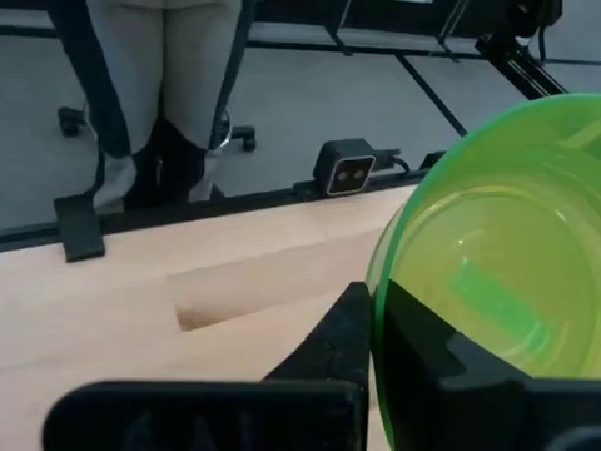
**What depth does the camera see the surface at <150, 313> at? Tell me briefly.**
Close to 28.2 cm.

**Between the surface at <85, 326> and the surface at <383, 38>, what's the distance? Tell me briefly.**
226.3 cm or so.

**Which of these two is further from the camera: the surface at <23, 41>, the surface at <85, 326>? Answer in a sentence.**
The farther one is the surface at <23, 41>.

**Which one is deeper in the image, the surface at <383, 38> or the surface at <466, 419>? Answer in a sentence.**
My answer is the surface at <383, 38>.

